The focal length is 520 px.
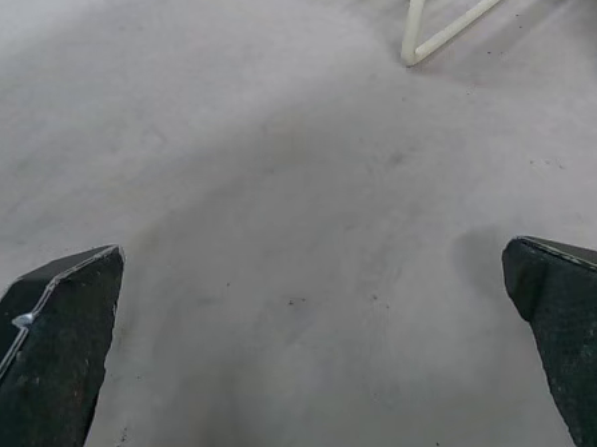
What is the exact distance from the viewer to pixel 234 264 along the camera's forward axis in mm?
118

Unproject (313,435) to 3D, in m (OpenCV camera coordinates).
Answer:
(0.002, 0.039, 0.096)

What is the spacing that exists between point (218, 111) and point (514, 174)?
0.268 feet

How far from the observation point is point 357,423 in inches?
3.82

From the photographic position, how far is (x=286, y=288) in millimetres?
114

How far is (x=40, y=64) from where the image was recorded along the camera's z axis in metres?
0.165

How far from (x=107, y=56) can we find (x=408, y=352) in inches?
5.21

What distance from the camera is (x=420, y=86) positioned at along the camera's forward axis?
0.504 ft

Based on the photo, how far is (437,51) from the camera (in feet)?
0.542

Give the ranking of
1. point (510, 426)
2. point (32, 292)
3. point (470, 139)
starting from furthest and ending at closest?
point (470, 139) > point (510, 426) > point (32, 292)

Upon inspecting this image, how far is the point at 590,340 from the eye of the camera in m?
0.079

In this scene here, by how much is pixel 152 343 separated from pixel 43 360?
0.131 feet

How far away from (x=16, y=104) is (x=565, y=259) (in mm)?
151

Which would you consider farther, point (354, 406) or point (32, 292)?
point (354, 406)

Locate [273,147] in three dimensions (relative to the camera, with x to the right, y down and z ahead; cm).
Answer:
(-0.7, -2.0, 13.9)

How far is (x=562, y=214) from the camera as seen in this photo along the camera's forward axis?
125 mm

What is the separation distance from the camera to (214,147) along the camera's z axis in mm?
140

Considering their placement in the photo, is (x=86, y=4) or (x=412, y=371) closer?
(x=412, y=371)

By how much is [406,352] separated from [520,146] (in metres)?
0.068

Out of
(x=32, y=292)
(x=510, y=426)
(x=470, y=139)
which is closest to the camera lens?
(x=32, y=292)

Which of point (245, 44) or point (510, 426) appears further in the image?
point (245, 44)

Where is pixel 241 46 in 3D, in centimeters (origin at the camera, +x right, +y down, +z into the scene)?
(-1.9, -5.8, 16.9)
